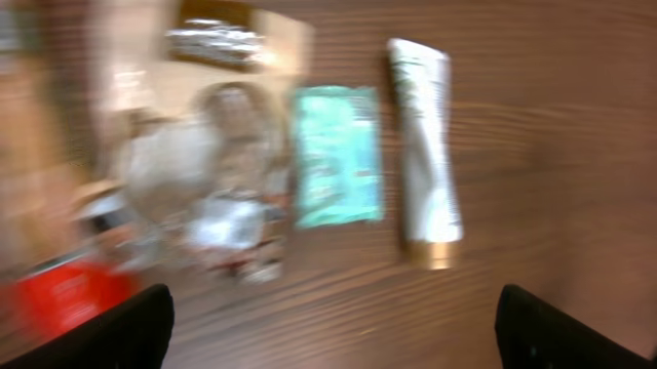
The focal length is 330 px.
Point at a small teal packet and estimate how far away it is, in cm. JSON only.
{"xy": [336, 129], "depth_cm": 28.7}
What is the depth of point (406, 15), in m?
0.331
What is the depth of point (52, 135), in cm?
22.0
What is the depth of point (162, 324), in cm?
9.1
